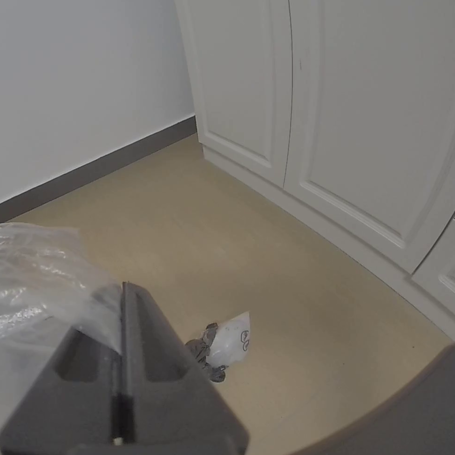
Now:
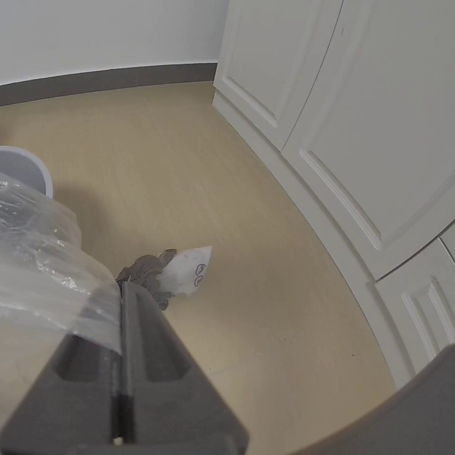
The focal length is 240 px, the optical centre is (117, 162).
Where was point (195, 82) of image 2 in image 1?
[181, 140]
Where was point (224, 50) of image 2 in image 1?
[197, 105]
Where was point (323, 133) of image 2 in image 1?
[315, 162]
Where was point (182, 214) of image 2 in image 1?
[211, 283]
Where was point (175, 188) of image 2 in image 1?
[197, 259]
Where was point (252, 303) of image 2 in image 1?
[302, 343]
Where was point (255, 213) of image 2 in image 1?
[279, 255]
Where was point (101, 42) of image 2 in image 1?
[84, 135]
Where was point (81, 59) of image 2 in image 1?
[70, 157]
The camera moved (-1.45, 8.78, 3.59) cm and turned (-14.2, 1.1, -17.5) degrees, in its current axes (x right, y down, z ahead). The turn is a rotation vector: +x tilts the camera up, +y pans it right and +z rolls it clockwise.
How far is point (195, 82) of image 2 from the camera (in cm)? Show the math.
Match in image 1: (181, 140)
Lens distortion: too large to triangulate
Depth ~ 106.8 cm
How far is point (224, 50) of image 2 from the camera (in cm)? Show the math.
Match in image 1: (197, 105)
Lens distortion: too large to triangulate
Depth ~ 74.0 cm
